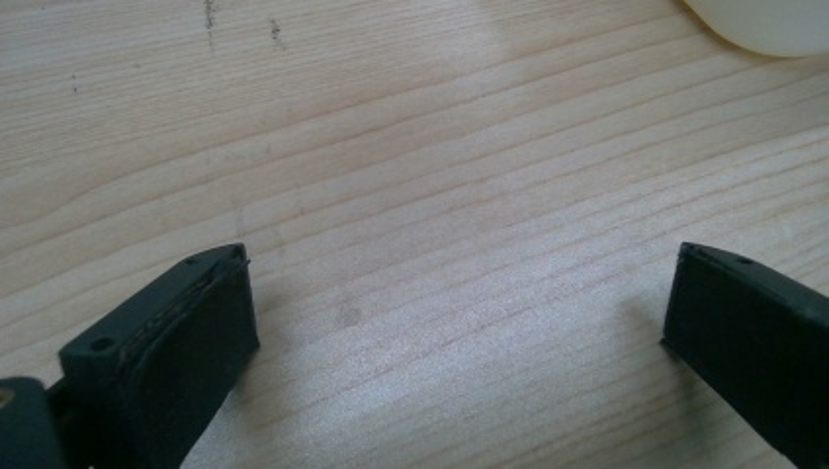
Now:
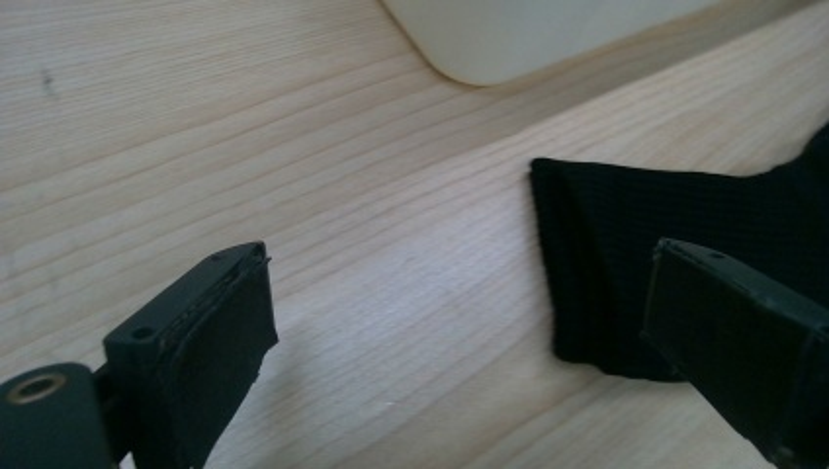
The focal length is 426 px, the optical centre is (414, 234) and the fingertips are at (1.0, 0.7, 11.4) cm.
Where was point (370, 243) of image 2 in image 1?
[651, 245]
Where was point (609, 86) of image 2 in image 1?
out of view
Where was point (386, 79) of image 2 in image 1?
[648, 45]
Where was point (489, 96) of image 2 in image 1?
[792, 72]
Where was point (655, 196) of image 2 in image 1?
out of view
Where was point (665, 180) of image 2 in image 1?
out of view
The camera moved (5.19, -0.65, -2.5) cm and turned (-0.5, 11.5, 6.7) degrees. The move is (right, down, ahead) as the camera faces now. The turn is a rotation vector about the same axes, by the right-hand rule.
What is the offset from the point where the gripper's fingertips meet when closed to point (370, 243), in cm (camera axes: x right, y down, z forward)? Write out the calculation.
Match in image 1: (651, 245)
Lens distortion: small
Corrected for the turn = (651, 245) rotated by (0.5, -11.5, -6.7) degrees = (549, 220)
Disparity in x = 549 − 370 = 179 px
Pixels from centre = 549 − 414 = 135 px
Depth = (focal length × move right − pixels from centre × move ahead) ÷ disparity = (426 × 5.19 − 135 × (-2.5)) ÷ 179 = (2210.94 − (-337.5)) ÷ 179 = 2548.44 ÷ 179 = 14.2 cm
Right of the camera = (x − centre x) × depth ÷ focal length = (370 − 414) × 14.2 ÷ 426 = -1.5 cm
Down from the camera = (y − centre y) × depth ÷ focal length = (243 − 234) × 14.2 ÷ 426 = 0.3 cm
Offset = (right, down, depth) − fingertips = (-1.5, 0.3, 14.2) − (1.0, 0.7, 11.4) = (-2.5, -0.4, 2.8) cm
Is that point where the fingertips would close? no
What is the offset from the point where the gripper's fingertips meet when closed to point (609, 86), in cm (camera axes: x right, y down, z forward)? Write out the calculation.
Match in image 1: out of view, so can't triangulate
Depth by eye ≈ 19.0 cm
Right of the camera = (x − centre x) × depth ÷ focal length = (609 − 414) × 19.0 ÷ 426 = 8.7 cm
Down from the camera = (y − centre y) × depth ÷ focal length = (86 − 234) × 19.0 ÷ 426 = -6.6 cm
Offset = (right, down, depth) − fingertips = (8.7, -6.6, 19.0) − (1.0, 0.7, 11.4) = (7.7, -7.3, 7.6) cm
Is that point where the fingertips would close? no
